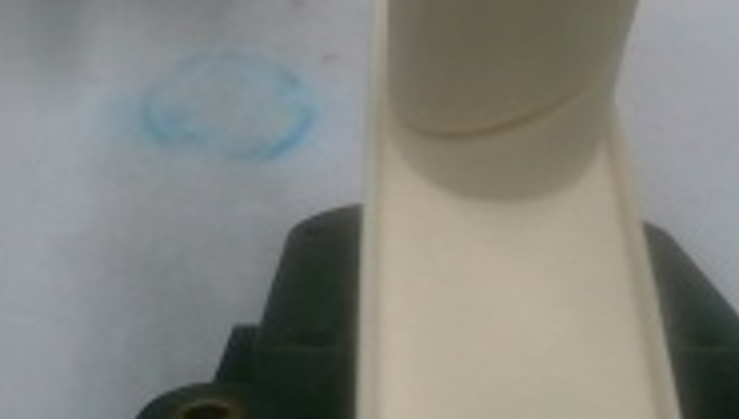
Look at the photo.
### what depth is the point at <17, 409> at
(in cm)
Roughly 18.6 cm.

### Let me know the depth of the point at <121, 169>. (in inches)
Its depth is about 9.3 in.

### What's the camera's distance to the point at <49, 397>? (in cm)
Roughly 18.9 cm from the viewpoint.

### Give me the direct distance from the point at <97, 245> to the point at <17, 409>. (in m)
Around 0.047 m.

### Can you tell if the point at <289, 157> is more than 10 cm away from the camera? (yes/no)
yes

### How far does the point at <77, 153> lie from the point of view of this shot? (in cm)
Roughly 23.8 cm from the viewpoint.

